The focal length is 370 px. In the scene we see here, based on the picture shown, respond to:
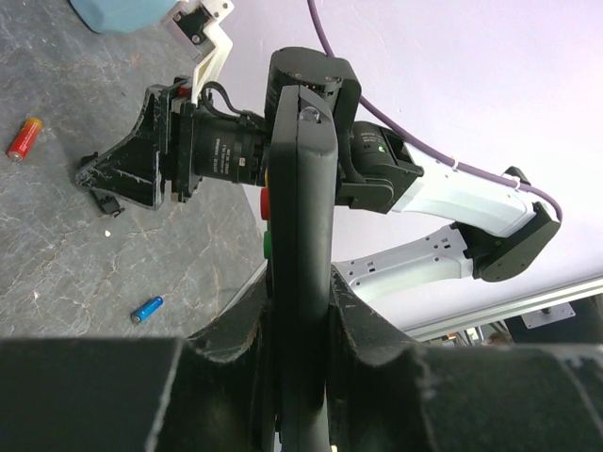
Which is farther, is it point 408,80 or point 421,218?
point 421,218

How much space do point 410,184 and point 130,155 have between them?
24.6 centimetres

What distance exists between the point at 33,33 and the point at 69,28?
0.202ft

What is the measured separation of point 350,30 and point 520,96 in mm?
364

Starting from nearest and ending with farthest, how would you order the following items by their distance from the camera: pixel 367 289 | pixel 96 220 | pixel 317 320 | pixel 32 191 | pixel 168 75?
pixel 317 320 → pixel 32 191 → pixel 96 220 → pixel 367 289 → pixel 168 75

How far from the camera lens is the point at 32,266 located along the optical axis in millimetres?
261

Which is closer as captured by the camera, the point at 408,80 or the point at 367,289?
the point at 367,289

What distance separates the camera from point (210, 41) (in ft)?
0.910

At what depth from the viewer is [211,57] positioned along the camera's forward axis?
0.281m

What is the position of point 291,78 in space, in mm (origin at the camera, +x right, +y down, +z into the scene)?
(-11, -103, 257)

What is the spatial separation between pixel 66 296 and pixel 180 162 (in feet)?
0.442

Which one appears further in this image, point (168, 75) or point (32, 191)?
point (168, 75)

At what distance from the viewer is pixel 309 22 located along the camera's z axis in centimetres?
74.8

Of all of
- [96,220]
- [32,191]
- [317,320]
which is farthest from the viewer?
[96,220]

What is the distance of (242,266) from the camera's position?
646 millimetres

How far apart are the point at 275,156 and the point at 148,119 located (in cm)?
24.8

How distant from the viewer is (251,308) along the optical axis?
0.096m

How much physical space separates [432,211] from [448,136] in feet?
1.434

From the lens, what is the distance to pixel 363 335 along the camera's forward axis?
7.4 centimetres

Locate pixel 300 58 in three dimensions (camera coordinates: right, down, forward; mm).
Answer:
(-5, -125, 273)

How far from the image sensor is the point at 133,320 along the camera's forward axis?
13.39 inches

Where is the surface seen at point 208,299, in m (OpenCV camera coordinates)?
(-0.131, 0.097, 0.490)

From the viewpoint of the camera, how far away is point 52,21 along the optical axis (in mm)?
367
